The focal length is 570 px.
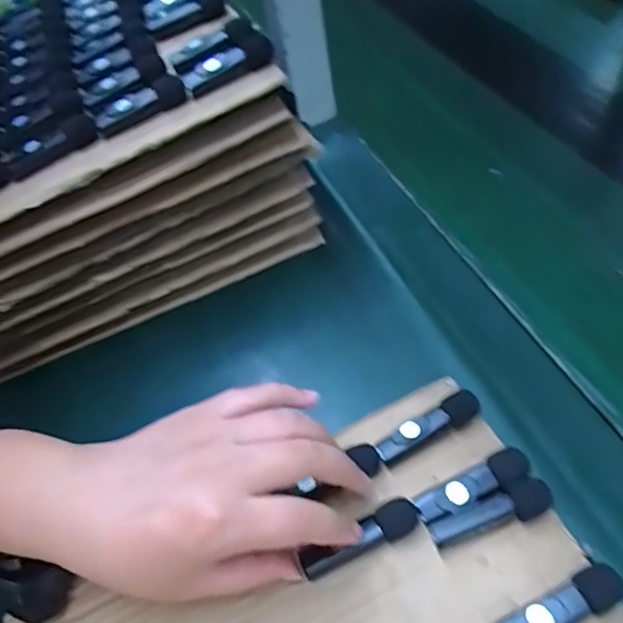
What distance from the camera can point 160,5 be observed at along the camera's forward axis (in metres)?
0.46

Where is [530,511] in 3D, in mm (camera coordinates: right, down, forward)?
(111, 101, 285)

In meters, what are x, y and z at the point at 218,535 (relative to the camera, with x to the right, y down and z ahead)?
(-0.039, 0.095, 0.240)

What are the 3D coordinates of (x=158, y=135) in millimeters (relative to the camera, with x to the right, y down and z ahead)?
(-103, -118, 386)

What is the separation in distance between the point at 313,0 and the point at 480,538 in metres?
0.44

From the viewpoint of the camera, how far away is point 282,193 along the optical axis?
43.9 centimetres

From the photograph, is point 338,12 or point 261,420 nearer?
point 261,420

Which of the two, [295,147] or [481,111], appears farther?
[481,111]

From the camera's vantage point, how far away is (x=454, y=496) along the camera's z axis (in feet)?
0.96

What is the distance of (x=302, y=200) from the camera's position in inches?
17.72

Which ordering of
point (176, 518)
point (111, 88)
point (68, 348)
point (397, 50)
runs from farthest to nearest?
1. point (397, 50)
2. point (68, 348)
3. point (111, 88)
4. point (176, 518)

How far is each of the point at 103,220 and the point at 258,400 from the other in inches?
7.44

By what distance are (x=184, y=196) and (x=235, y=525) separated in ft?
0.80

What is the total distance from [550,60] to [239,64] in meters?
0.59

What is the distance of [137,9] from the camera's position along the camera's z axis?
472 mm

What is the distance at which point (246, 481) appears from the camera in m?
0.25

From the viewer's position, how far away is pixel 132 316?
46.4 centimetres

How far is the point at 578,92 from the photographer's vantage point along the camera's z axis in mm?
813

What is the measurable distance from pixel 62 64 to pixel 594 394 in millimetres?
453

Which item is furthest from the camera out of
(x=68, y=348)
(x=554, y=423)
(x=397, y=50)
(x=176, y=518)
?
(x=397, y=50)

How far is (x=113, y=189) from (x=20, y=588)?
242mm

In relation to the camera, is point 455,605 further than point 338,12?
No

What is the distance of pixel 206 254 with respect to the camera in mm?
452
